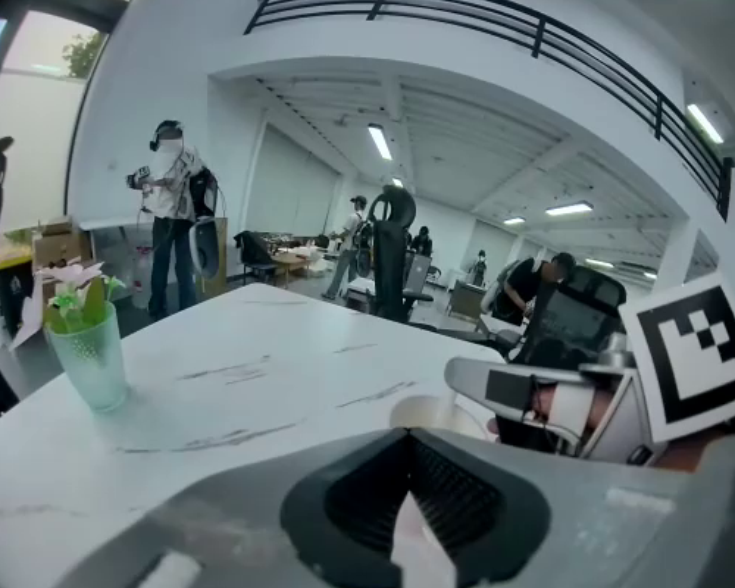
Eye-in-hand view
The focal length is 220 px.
Q1. how far away is pixel [432, 290] from the camera in this shot
Roughly is fine. Say it as you would aloud.
A1. Fifteen feet

Q2. Find the distance between pixel [593, 305] and pixel [253, 384]. Roughly is fine. Say it as you would aloud.
A2. Four feet

Q3. Which one's nearer, pixel [253, 384] or pixel [219, 219]?
A3. Pixel [253, 384]

Q4. What's farther from the viewpoint: pixel [593, 305] or pixel [550, 205]?
A4. Pixel [550, 205]

Q5. what is distance of pixel [228, 183] to the camera
Roughly is fine. Say it as you would aloud.
A5. Nine feet

Q6. is pixel [282, 312] closer than 0.7 feet to the camera
True or false?
A6. False

Q7. Please compute the straight-line distance between pixel [432, 290] and pixel [550, 205]. Roughly is fine. Say it as you would aloud.
A7. Nine feet

